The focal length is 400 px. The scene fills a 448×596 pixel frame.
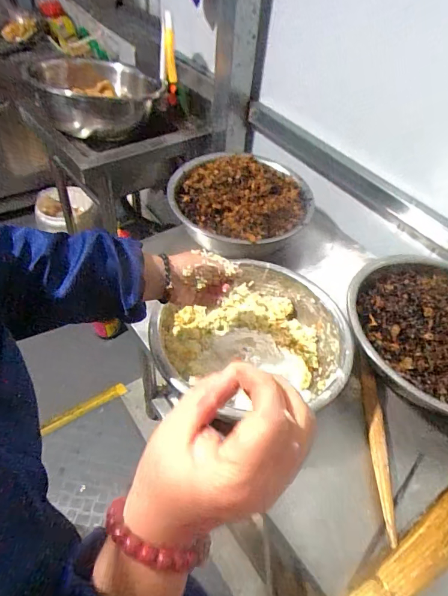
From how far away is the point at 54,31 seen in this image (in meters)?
1.877

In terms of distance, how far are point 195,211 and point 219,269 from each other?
41.5 centimetres

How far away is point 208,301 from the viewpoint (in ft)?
1.890

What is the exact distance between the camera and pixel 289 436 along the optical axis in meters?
0.207

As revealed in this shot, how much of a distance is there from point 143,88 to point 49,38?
91.1cm

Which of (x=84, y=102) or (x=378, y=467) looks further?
(x=84, y=102)

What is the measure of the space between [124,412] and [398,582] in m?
1.083

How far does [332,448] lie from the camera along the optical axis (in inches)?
26.28

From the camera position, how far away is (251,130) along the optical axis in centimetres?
125.1

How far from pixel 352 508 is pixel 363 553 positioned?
0.197 ft

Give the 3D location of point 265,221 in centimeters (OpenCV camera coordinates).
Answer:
(9.2, -16.8, 86.9)

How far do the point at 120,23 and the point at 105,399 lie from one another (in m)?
1.670

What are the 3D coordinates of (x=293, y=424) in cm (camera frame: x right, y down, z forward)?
(3.7, 6.7, 20.9)

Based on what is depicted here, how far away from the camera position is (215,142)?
49.50 inches

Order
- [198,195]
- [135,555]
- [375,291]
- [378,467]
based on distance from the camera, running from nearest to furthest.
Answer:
[135,555] < [378,467] < [375,291] < [198,195]

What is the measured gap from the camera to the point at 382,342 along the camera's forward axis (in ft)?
2.339

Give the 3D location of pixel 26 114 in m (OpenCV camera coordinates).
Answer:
(-0.664, -0.616, 1.327)

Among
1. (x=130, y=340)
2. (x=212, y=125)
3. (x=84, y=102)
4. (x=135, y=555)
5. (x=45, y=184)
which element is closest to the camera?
(x=135, y=555)

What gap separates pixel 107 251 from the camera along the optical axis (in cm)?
48.5

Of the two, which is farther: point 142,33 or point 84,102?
point 142,33

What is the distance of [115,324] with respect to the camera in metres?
1.598

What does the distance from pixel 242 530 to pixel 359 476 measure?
56.6 centimetres

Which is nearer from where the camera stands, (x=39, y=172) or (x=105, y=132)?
(x=105, y=132)
